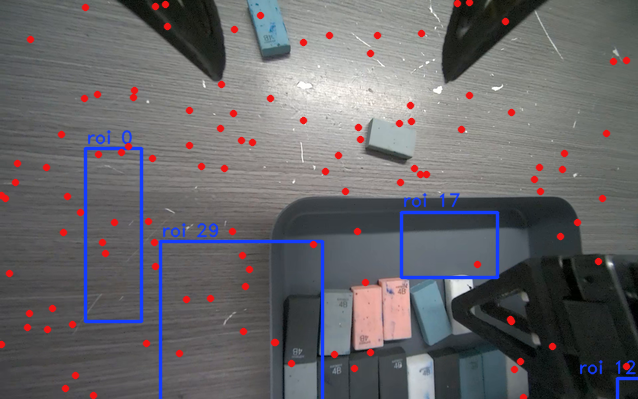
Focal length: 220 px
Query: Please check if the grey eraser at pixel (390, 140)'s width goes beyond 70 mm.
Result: nope
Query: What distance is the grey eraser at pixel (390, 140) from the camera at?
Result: around 206 mm
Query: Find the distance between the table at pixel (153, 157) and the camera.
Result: around 169 mm
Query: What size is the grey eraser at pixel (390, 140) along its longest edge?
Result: around 46 mm
